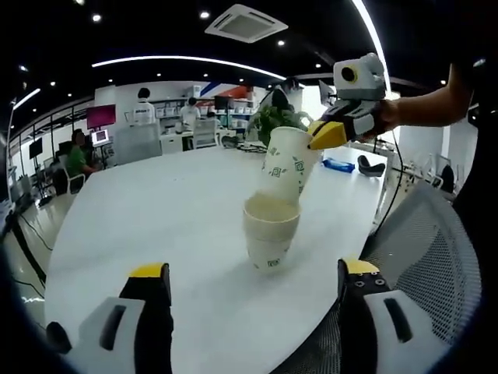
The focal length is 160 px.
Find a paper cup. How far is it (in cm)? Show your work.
Location: (289, 161)
Endpoints: (279, 197), (299, 129)
Span in pixels = sqrt((299 - 279)^2 + (197 - 129)^2) = 71 px
Actual span: about 8.0 cm
Distance = focal length * actual span / span in pixels = 160 * 8.0 / 71 = 18.0 cm
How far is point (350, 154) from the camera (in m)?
1.228
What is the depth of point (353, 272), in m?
0.079
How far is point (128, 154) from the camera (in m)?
1.193
